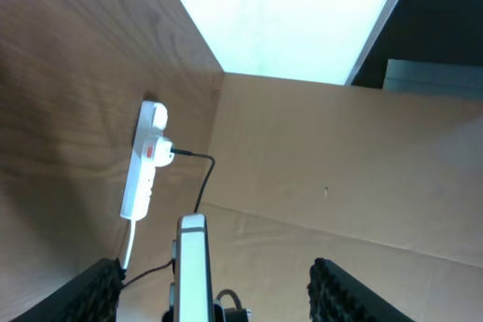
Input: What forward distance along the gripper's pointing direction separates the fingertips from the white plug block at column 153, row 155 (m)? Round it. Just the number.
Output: 0.38
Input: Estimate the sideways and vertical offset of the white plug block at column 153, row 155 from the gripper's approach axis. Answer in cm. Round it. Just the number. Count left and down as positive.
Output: (+11, +12)
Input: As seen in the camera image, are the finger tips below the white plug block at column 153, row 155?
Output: yes
